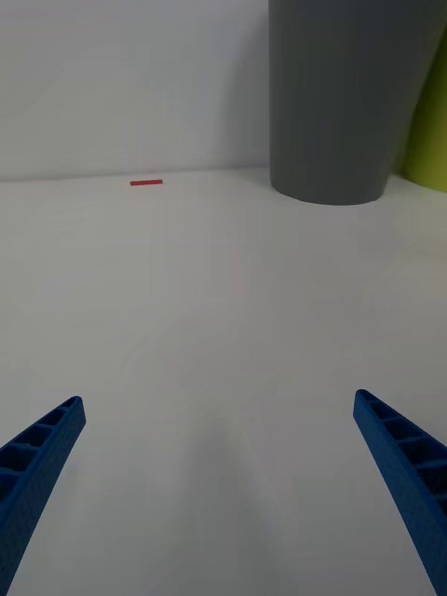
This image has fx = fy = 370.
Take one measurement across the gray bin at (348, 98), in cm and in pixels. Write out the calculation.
True size ≈ 17.1 cm
Edges: (269, 102), (416, 102)
Size in pixels = 416 - 269 = 147 px
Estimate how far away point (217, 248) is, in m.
0.37
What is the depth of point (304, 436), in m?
0.20
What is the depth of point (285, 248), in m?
0.37
